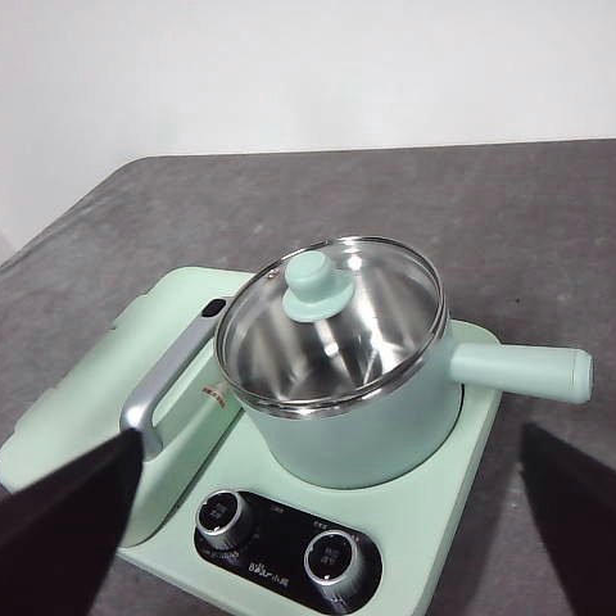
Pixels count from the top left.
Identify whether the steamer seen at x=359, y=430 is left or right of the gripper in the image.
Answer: Horizontally, the steamer seen at x=359, y=430 is offset from the gripper to the right.
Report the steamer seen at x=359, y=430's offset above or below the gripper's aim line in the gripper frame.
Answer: The gripper's vertical error to the steamer seen at x=359, y=430, expressed in its own frame, is 0.122m down.
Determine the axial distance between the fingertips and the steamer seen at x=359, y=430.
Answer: Along the gripper's pointing direction, the steamer seen at x=359, y=430 lies ahead of the fingertips by 0.191m.
